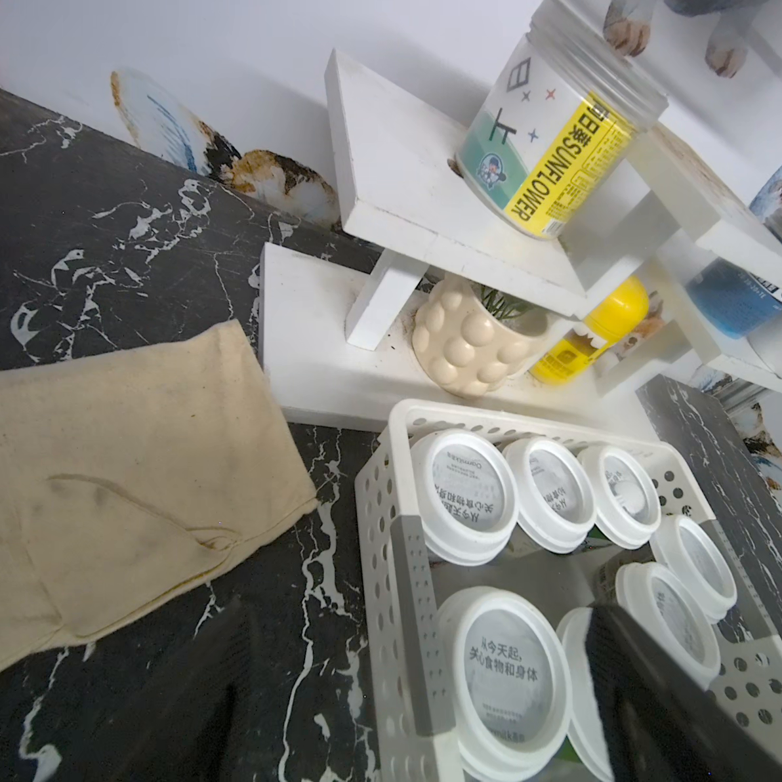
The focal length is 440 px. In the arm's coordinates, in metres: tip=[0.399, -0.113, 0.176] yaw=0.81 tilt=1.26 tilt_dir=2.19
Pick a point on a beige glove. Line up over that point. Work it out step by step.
Beige glove: at (26, 501)
Where the gripper would land: (241, 722)
Error right in the image ≈ -0.112 m
Error up in the image ≈ 0.064 m
Image right, in the arm's axes = (cos(yaw), sin(yaw)) = (cos(0.81), sin(0.81)) = (0.689, 0.724)
Image up, in the arm's axes = (-sin(yaw), cos(yaw)) = (-0.724, 0.689)
Move = error right × image right + error up × image up = -0.112 × (0.689, 0.724) + 0.064 × (-0.724, 0.689) = (-0.124, -0.037) m
Goal = tip + move = (0.399, -0.113) + (-0.124, -0.037) = (0.275, -0.150) m
Distance to move = √((-0.124)² + (-0.037)²) = 0.129 m
Lined up to begin with (within 0.02 m)? 0.129 ≥ 0.02, so no
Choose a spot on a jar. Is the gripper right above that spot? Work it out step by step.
Jar: at (573, 102)
Where the gripper would land: (241, 722)
Error right in the image ≈ 0.045 m
Error up in the image ≈ 0.211 m
Image right, in the arm's axes = (cos(yaw), sin(yaw)) = (cos(0.81), sin(0.81)) = (0.689, 0.724)
Image up, in the arm's axes = (-sin(yaw), cos(yaw)) = (-0.724, 0.689)
Move = error right × image right + error up × image up = 0.045 × (0.689, 0.724) + 0.211 × (-0.724, 0.689) = (-0.122, 0.178) m
Goal = tip + move = (0.399, -0.113) + (-0.122, 0.178) = (0.277, 0.065) m
Distance to move = √((-0.122)² + 0.178²) = 0.216 m
Lined up (within 0.02 m)? 0.216 ≥ 0.02, so no
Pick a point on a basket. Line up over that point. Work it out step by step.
Basket: at (761, 693)
Where the gripper would land: (241, 722)
Error right in the image ≈ 0.363 m
Error up in the image ≈ 0.034 m
Image right, in the arm's axes = (cos(yaw), sin(yaw)) = (cos(0.81), sin(0.81)) = (0.689, 0.724)
Image up, in the arm's axes = (-sin(yaw), cos(yaw)) = (-0.724, 0.689)
Move = error right × image right + error up × image up = 0.363 × (0.689, 0.724) + 0.034 × (-0.724, 0.689) = (0.225, 0.286) m
Goal = tip + move = (0.399, -0.113) + (0.225, 0.286) = (0.624, 0.173) m
Distance to move = √(0.225² + 0.286²) = 0.364 m
Lined up to begin with (within 0.02 m)? 0.364 ≥ 0.02, so no
